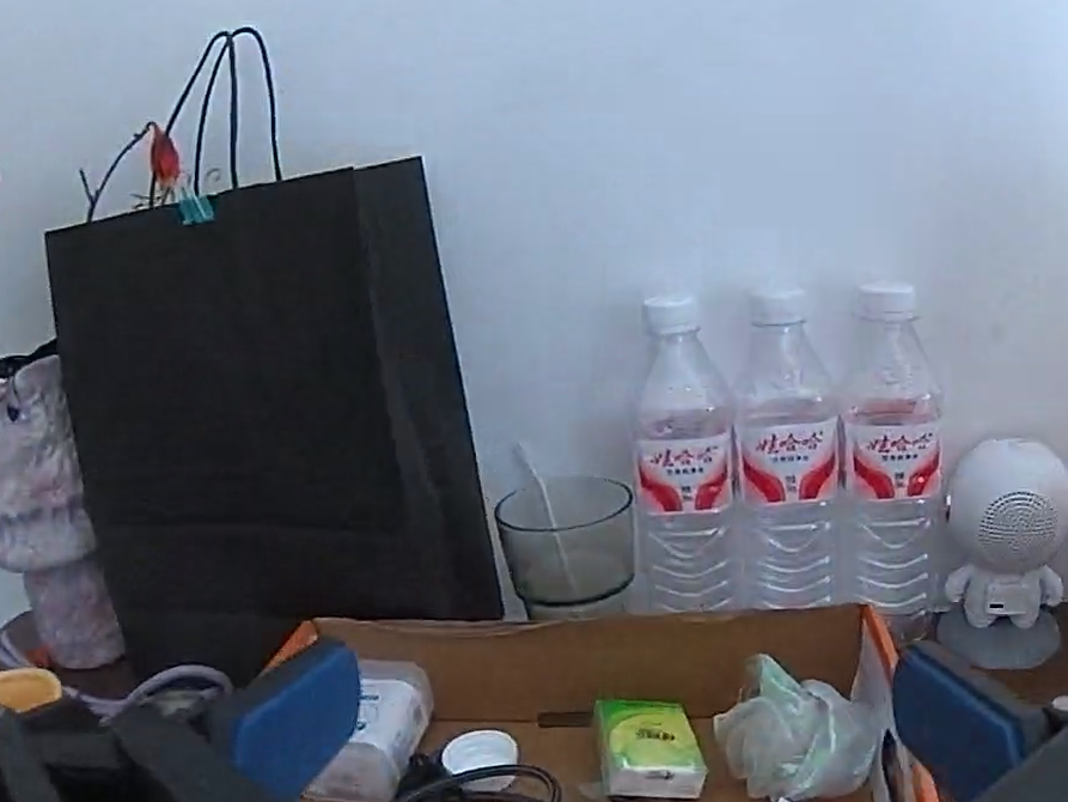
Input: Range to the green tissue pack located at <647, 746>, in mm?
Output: It's roughly 439 mm from the lens.
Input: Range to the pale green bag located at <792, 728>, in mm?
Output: It's roughly 401 mm from the lens.
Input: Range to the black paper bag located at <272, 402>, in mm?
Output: It's roughly 482 mm from the lens.
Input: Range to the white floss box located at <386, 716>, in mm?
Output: It's roughly 457 mm from the lens.
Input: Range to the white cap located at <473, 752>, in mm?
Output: It's roughly 461 mm from the lens.
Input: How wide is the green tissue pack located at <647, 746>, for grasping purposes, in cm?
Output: About 5 cm.
